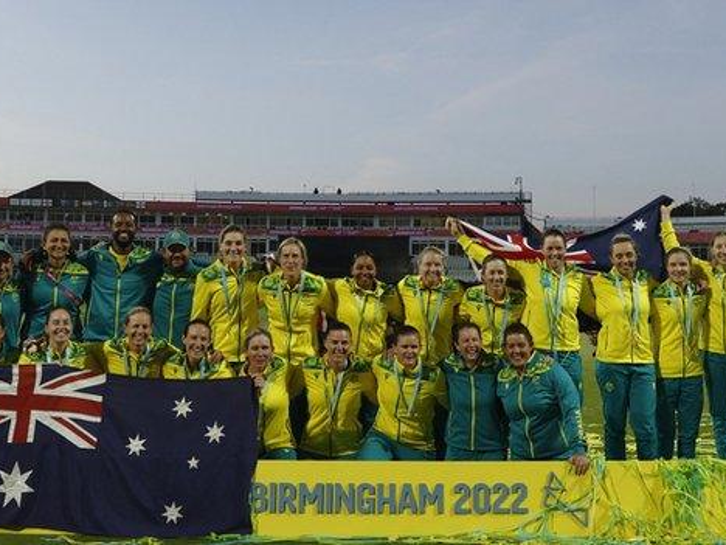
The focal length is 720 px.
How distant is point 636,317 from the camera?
600 cm

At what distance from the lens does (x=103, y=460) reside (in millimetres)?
4606

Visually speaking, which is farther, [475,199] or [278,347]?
[475,199]

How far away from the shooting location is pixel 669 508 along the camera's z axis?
14.3 feet

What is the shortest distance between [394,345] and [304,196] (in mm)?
74261

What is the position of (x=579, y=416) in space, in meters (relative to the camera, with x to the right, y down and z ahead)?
(1.43, 0.95, 4.74)

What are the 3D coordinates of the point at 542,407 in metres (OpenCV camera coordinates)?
(1.21, 0.91, 4.86)

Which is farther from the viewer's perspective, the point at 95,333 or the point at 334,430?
the point at 95,333

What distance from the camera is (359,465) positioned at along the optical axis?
450cm

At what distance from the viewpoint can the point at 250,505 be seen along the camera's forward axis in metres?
4.48

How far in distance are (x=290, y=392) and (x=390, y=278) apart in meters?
10.00

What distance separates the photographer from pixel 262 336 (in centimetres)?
517

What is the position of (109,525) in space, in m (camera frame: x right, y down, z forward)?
(-1.57, 1.56, 4.43)

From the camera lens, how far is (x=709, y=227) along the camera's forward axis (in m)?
69.3

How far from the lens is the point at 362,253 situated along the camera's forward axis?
611cm

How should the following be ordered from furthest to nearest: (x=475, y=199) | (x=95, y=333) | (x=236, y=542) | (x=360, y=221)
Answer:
1. (x=475, y=199)
2. (x=360, y=221)
3. (x=95, y=333)
4. (x=236, y=542)

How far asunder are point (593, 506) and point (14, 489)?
3.62 meters

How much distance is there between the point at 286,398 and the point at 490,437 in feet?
4.86

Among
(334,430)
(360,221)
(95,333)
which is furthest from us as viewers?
(360,221)

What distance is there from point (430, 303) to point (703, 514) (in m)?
2.53

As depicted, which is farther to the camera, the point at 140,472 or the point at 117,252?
the point at 117,252

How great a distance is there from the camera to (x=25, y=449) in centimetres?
464

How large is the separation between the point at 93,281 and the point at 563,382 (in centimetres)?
415
